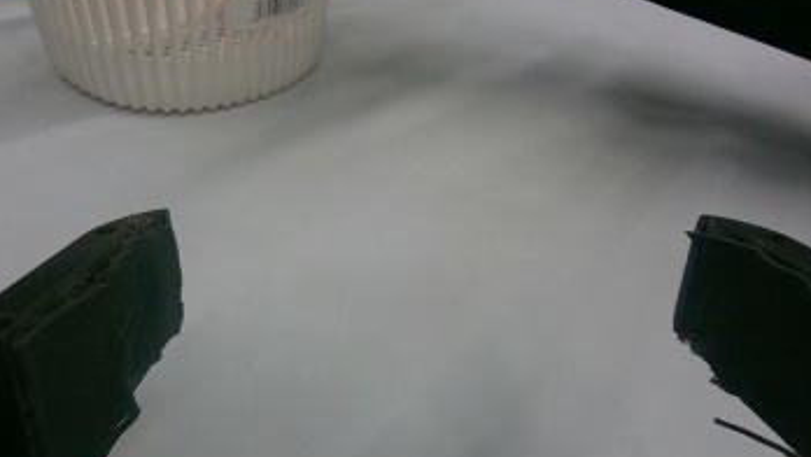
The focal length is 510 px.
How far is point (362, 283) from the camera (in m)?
0.191
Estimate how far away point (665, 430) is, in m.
0.166
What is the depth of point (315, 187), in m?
0.228
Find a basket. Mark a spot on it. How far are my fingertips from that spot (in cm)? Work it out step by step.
Where the fingertips would meet: pixel (423, 246), depth ≈ 11.4 cm
Basket: pixel (178, 15), depth ≈ 21.6 cm
Ahead = object depth - fingertip depth = 21.6 - 11.4 = 10.2 cm
Right of the fingertips ≈ -9.6 cm
Down from the fingertips ≈ -9.2 cm
Straight-line distance = sqrt(ahead^2 + right^2 + down^2) = sqrt(10.2^2 + (-9.6)^2 + (-9.2)^2) = 16.8 cm
